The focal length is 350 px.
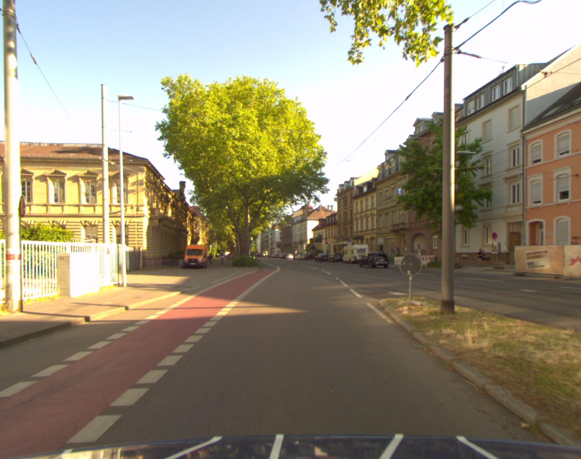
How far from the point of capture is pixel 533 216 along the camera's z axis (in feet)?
98.1

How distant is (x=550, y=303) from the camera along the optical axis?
1160cm

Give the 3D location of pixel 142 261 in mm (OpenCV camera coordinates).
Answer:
(-13754, 3029, 31892)

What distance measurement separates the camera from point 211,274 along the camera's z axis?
26751 mm

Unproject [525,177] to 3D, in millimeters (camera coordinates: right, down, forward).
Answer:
(19659, -4191, 30716)

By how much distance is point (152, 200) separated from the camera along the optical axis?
118ft

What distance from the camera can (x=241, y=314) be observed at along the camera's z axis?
957 cm

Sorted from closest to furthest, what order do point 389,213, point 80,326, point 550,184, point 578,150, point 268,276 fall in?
point 80,326 → point 268,276 → point 578,150 → point 550,184 → point 389,213

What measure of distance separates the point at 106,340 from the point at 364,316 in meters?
6.06

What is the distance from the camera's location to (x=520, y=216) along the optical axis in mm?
31139

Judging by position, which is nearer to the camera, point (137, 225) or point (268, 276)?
point (268, 276)

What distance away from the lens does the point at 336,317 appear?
9.02 metres

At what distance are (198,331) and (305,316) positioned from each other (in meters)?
3.04

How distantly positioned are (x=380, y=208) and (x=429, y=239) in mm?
15498

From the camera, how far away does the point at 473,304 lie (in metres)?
11.7

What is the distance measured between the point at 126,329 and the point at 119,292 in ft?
23.0

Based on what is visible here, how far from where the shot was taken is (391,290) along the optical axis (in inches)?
616

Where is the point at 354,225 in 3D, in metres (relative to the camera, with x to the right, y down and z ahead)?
(12.53, -0.46, 70.78)

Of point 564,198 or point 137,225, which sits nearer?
point 564,198

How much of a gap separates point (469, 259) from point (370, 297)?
1133 inches

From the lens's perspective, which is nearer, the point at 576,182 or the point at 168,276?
the point at 168,276

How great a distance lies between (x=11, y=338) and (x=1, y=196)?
1254 inches

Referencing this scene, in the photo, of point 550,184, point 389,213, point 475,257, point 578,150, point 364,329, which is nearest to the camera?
point 364,329
